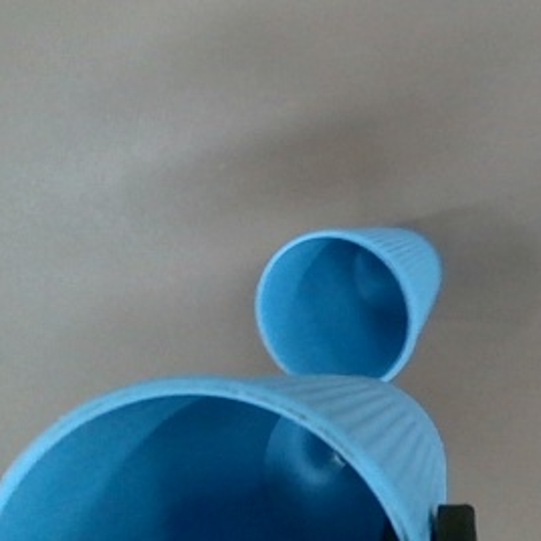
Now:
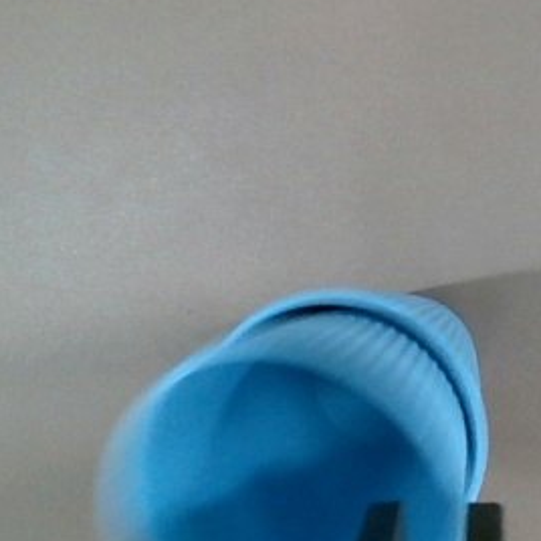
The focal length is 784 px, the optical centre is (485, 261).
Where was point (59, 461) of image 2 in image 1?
[183, 348]
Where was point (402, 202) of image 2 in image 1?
[378, 162]
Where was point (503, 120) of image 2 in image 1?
[437, 101]
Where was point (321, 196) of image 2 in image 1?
[327, 163]
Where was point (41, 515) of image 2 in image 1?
hidden
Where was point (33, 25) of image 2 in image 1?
[132, 67]
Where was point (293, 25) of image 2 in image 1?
[296, 51]
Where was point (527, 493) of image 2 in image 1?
[479, 346]
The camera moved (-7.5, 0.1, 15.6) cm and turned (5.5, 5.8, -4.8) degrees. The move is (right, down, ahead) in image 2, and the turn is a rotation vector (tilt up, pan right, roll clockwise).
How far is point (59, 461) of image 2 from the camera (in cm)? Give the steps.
In image 1: (183, 348)
Lens distortion: small
Corrected for the turn = (183, 348) rotated by (-5.5, -5.8, 4.8) degrees = (73, 400)
Disparity in y = 400 - 461 = -61 px
Pixels from centre = 400 - 261 = 139 px
Depth = (focal length × move down - pixels from centre × move ahead) / disparity = (784 × 0.1 - 139 × 15.6) / (-61) = (78.4 - 2168.4) / (-61) = -2090 / (-61) = 34.3 cm
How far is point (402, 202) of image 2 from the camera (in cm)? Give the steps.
In image 1: (378, 162)
Lens distortion: small
Corrected for the turn = (378, 162) rotated by (-5.5, -5.8, 4.8) degrees = (303, 225)
Disparity in x = 303 - 402 = -99 px
Pixels from centre = 303 - 485 = -182 px
Depth = (focal length × move right - pixels from centre × move ahead) / disparity = (784 × (-7.5) - (-182) × 15.6) / (-99) = (-5880 - (-2839.2)) / (-99) = -3040.8 / (-99) = 30.7 cm
